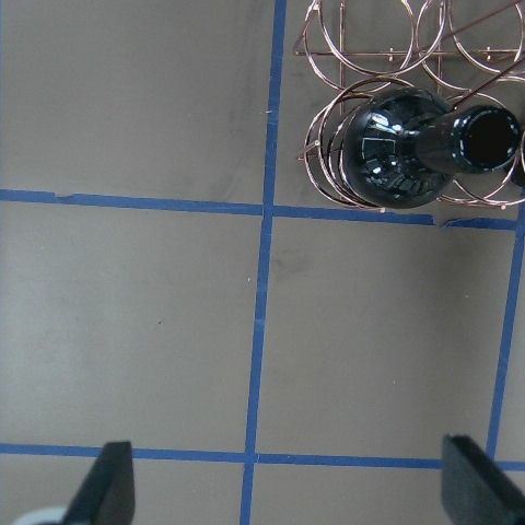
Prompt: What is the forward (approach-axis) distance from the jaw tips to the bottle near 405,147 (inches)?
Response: In the pointing direction, the distance still to close between the jaws and the bottle near 405,147 is 4.8 inches.

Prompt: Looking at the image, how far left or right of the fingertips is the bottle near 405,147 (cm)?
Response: To be in line with the bottle near 405,147, the fingertips should slide 7.3 centimeters to the right.

